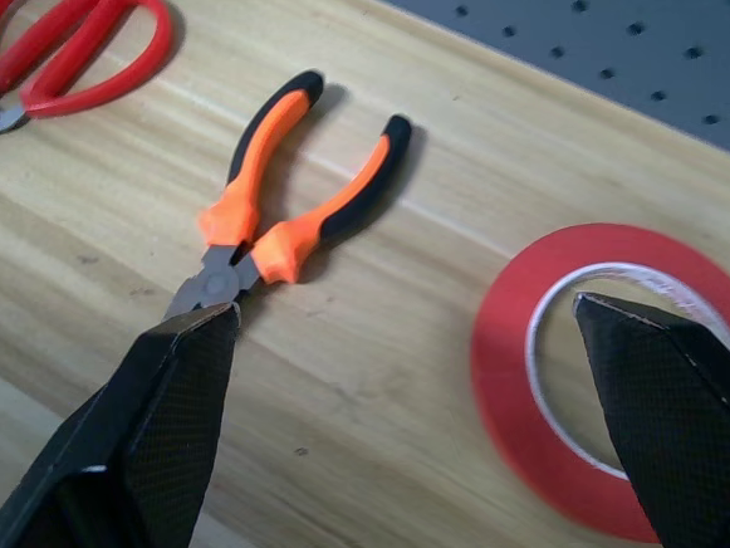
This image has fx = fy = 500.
### How far apart, point to point, are point 234,8 and the bright red tape located at 508,358? In centimetres, please. Reply in plain English.
As the crow flies, point 234,8 to the bright red tape located at 508,358 is 22cm.

### Guess how far the bright red tape located at 508,358 is from the lens. In centimetres, please. Reply in plain English.
The camera is separated from the bright red tape located at 508,358 by 18cm.

### What's the depth of point 230,537 in this frame? In centimetres, please. Reply in plain English.
The z-distance from the camera to point 230,537 is 16cm.

### what is distance between point 617,229 and point 672,96
In centimetres, please. Reply in plain English.
The 3D distance between point 617,229 and point 672,96 comes to 7cm.

### What's the as-the-crow-flies distance from point 230,537 to point 701,116? In centimetres, please. Reply in plain English.
From point 230,537 to point 701,116 it is 25cm.

### Quick one: depth of point 466,161? In centimetres, please. Reply in plain English.
Looking through the camera, point 466,161 is about 22cm away.

